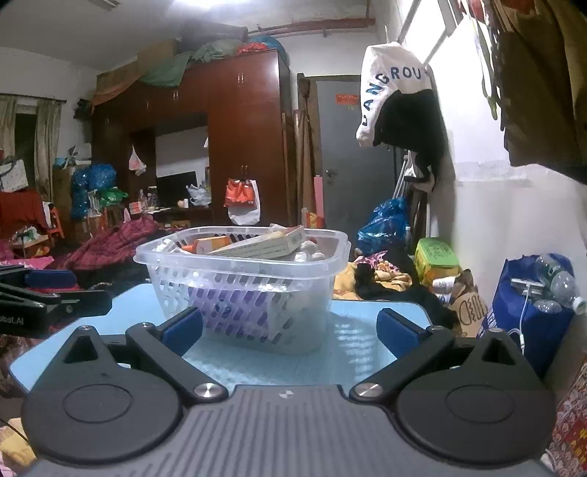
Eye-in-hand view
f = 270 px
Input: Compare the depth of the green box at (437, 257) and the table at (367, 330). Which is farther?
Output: green box
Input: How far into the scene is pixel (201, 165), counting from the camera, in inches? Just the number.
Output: 121.3
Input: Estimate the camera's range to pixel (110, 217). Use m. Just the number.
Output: 2.649
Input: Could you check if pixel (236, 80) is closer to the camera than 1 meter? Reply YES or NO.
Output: NO
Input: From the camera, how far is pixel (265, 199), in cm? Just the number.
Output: 258.2
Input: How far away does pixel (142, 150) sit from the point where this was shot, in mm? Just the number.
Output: 2976
